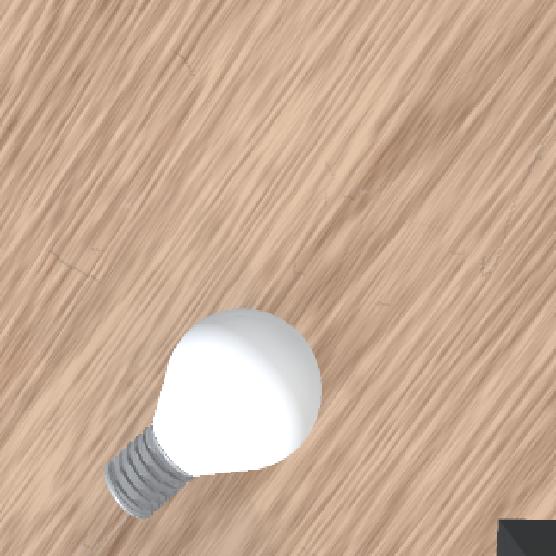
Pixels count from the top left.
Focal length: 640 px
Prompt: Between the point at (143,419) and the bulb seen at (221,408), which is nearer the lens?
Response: bulb seen at (221,408)

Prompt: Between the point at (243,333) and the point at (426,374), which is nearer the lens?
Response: point at (243,333)

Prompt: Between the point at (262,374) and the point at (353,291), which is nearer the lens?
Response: point at (262,374)

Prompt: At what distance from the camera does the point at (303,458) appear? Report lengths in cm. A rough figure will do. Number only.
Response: 18

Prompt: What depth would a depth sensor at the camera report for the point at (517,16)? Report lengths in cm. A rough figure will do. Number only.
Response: 16

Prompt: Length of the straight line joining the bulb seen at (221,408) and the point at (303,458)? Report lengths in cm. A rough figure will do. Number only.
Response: 5

